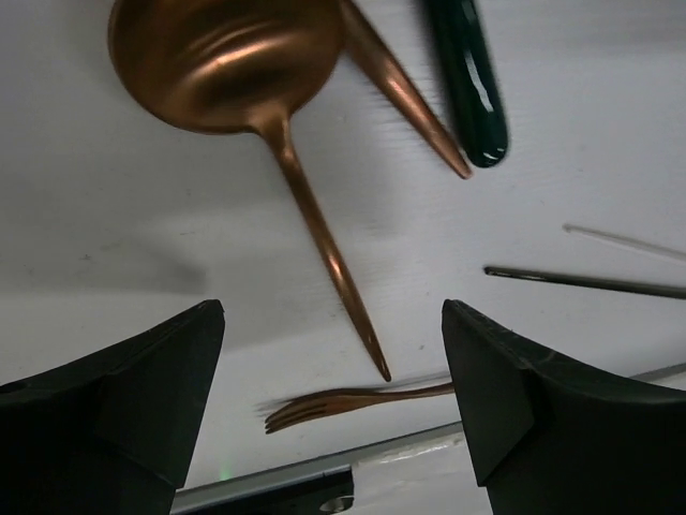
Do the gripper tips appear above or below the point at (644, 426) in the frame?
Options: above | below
above
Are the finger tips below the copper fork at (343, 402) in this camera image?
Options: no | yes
no
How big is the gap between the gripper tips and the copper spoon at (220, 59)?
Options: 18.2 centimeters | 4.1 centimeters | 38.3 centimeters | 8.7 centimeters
8.7 centimeters
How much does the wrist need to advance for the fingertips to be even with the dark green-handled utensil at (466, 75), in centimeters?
3.1 centimeters
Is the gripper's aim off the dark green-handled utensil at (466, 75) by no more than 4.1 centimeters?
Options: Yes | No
No
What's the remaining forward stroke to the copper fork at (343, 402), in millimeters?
6 millimeters
